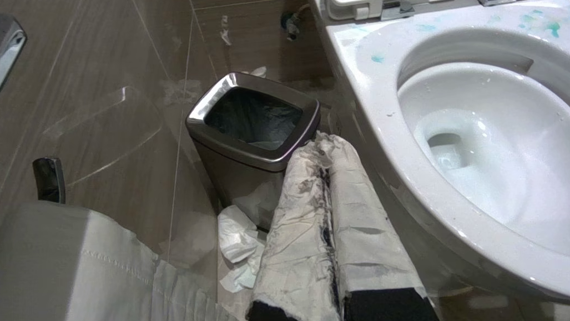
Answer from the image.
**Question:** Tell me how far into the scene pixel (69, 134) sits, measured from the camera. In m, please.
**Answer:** Around 0.343 m.

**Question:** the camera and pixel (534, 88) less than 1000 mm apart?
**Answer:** Yes.

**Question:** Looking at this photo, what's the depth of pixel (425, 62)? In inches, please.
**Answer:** Around 23.2 in.

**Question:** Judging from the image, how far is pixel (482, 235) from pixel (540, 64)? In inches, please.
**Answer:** Around 14.0 in.

